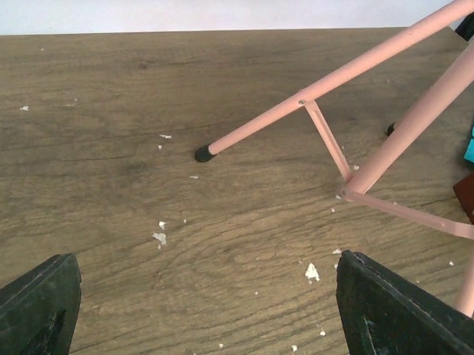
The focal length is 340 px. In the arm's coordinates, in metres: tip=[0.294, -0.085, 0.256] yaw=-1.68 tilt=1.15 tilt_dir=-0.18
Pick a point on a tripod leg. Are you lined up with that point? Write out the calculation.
Tripod leg: at (465, 68)
Going straight down, the gripper lands: below the image
Gap right in the image ≈ 0.199 m
Gap up in the image ≈ 0.173 m
Image right, in the arm's axes = (cos(yaw), sin(yaw)) = (cos(-1.68), sin(-1.68)) = (-0.109, -0.994)
Image up, in the arm's axes = (-sin(yaw), cos(yaw)) = (0.994, -0.109)
Move = gap right * image right + gap up * image up = 0.199 * (-0.109, -0.994) + 0.173 * (0.994, -0.109) = (0.150, -0.217) m
New position = tip + move = (0.294, -0.085) + (0.150, -0.217) = (0.444, -0.302) m
Distance to move = sqrt(0.150^2 + (-0.217)^2) = 0.264 m
Lined up (within 0.02 m)? 0.264 >= 0.02, so no
